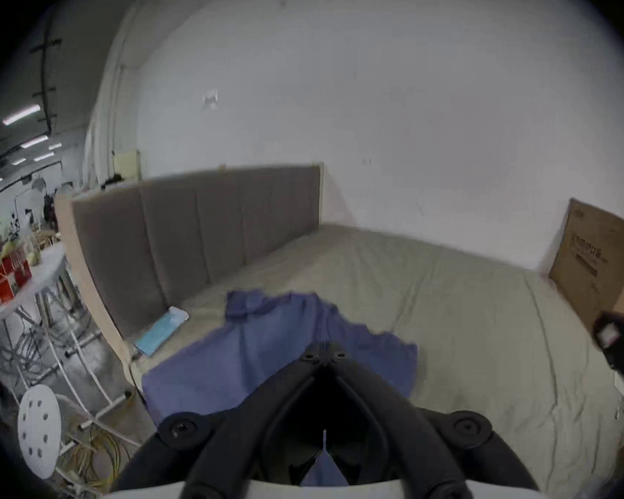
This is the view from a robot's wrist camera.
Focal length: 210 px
[request] Estimate the distance from the camera to the spot at (358,297). Measure in inches.
[reply] 22.2 inches
[request] If I'm looking through this camera, how far away is the spot at (485,154) (inches)?
[reply] 28.2 inches
[request] Determine the distance from the spot at (485,154) to the spot at (438,220). Measure in inches.
[reply] 17.5 inches
[request] Tell me the distance between the camera and the spot at (221,141). Measure in inches.
[reply] 56.9 inches
[request] please estimate depth for the spot at (432,358)
Measure in inches.
[reply] 13.8 inches
[request] Need the closer of the spot at (451,326) and the spot at (464,376) to the camera.
[reply] the spot at (464,376)
[request] I want to know how far the spot at (438,220) is from the camera. Measure in inches.
[reply] 37.8 inches
